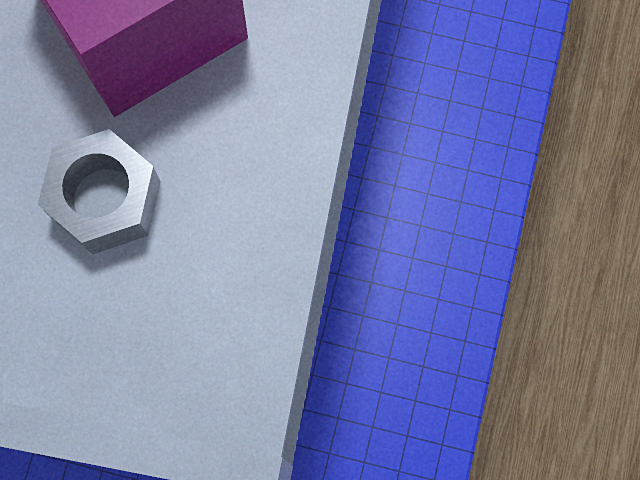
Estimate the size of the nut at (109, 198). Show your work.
Actual size ≈ 4.7 cm
Edges: (52, 148), (148, 232)
Apparent size = √((148 - 52)² + (232 - 148)²) = 128 px
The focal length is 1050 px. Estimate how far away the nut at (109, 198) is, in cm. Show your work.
Distance = focal length × actual size / apparent size = 1050 × 4.7 / 128 = 38.6 cm
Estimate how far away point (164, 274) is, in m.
0.402
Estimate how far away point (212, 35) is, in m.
0.402
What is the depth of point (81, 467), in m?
0.592
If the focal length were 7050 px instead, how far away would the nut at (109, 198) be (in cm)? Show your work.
Distance = focal length × actual size / apparent size = 7050 × 4.7 / 128 = 258.9 cm
